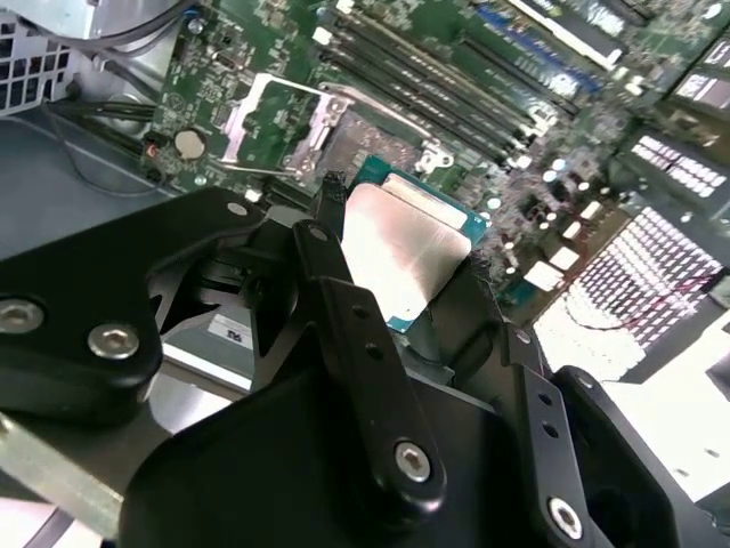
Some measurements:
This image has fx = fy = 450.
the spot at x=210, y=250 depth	9.5 centimeters
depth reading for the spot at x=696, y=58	27.3 centimeters
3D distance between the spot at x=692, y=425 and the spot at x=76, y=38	60.0 centimeters
